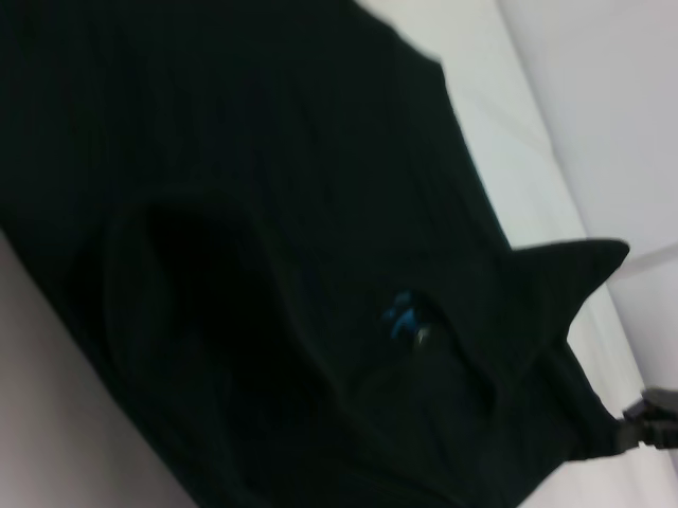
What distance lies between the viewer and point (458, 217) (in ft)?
1.699

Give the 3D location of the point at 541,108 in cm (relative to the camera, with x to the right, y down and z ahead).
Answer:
(32.8, -23.4, 101.5)

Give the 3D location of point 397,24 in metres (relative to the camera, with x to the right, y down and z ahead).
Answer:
(0.062, -0.220, 0.612)

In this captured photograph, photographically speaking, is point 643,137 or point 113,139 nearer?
point 113,139

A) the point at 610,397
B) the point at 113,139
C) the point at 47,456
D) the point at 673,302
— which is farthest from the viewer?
the point at 673,302

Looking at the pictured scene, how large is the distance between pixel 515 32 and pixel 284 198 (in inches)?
33.31

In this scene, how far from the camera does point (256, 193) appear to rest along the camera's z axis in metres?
0.325

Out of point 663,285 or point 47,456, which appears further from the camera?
point 663,285

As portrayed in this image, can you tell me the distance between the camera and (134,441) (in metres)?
0.214

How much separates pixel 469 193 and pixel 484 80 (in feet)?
1.007

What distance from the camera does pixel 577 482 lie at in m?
0.533

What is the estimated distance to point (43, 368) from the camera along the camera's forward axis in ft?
0.654

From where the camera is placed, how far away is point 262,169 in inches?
13.22

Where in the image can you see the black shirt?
(266,212)

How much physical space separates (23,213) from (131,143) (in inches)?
2.47

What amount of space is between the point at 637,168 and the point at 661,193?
4.9 cm

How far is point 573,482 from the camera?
525 millimetres

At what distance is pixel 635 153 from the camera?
936mm
